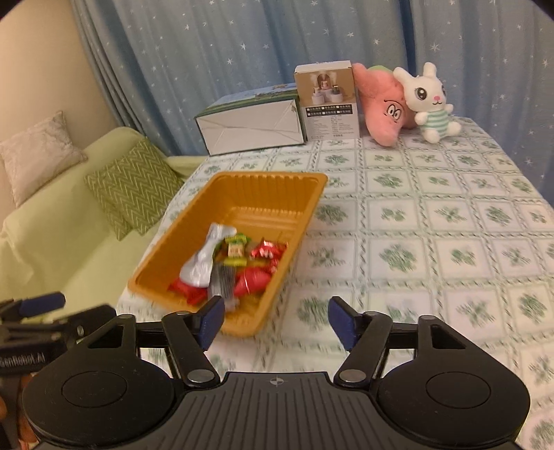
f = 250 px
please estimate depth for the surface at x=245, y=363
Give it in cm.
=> 27cm
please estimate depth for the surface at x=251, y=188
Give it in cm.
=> 44cm
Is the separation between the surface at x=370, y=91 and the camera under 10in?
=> nope
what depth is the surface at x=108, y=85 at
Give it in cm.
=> 107cm
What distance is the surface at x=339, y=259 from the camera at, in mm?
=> 348mm
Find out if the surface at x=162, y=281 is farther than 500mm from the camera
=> nope
